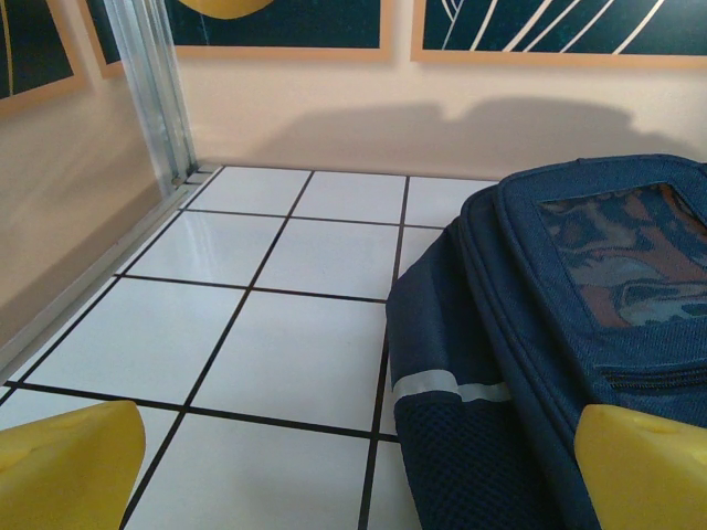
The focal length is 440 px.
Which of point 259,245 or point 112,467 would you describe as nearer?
point 112,467

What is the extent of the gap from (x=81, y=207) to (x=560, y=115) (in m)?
0.47

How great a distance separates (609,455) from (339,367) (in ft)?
0.58

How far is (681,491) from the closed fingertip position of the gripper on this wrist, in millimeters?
56

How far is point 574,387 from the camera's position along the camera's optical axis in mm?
161

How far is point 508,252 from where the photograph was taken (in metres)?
0.21

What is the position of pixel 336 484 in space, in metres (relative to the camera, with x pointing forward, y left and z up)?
(0.193, 0.007, -0.096)

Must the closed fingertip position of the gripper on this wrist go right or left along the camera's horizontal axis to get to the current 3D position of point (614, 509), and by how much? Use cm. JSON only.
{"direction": "right", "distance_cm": 4.8}

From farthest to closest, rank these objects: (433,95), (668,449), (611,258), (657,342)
(433,95) > (611,258) > (657,342) > (668,449)

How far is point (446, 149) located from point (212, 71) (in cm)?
26.3

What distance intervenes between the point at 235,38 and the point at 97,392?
1.194 ft

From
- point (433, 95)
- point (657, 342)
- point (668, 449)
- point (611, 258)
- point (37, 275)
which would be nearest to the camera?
point (668, 449)

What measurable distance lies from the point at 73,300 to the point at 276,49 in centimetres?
30.5

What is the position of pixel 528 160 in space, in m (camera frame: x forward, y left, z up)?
(0.461, -0.188, 0.113)

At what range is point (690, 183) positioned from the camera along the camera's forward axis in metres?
0.23

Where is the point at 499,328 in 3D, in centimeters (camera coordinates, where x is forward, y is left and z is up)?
(19.1, -6.5, -2.7)

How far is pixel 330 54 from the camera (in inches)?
17.09

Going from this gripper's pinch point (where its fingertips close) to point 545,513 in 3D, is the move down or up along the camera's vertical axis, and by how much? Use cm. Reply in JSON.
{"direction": "down", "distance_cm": 4.9}

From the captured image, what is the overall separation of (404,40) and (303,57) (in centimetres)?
10.3

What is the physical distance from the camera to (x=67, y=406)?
0.23 m

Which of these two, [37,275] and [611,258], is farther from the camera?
[37,275]

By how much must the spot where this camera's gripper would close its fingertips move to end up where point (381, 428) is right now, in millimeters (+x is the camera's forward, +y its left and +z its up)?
(122, -14, -46)

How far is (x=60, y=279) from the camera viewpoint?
1.217ft

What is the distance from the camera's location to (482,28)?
40.2 cm

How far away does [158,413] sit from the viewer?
0.22 metres

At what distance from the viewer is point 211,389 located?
236mm

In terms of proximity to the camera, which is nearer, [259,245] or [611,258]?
[611,258]
